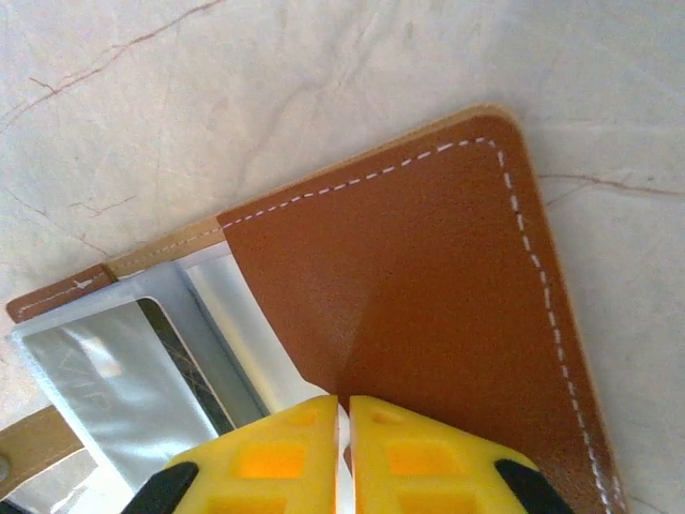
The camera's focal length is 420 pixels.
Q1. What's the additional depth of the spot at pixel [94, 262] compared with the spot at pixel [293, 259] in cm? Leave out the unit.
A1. 3.7

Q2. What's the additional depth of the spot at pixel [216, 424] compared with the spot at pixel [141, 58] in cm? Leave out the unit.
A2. 2.1

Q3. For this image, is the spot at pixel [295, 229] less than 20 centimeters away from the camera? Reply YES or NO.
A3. YES

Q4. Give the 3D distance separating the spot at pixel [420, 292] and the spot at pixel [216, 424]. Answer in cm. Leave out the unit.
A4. 6.2

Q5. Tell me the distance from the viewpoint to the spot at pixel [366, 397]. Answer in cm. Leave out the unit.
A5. 8.6

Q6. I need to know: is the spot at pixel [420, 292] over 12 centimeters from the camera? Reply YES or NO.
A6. NO

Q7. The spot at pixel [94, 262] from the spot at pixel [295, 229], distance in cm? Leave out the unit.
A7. 7.3

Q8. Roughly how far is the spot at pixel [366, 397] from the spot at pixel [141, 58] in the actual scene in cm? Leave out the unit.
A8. 8.0

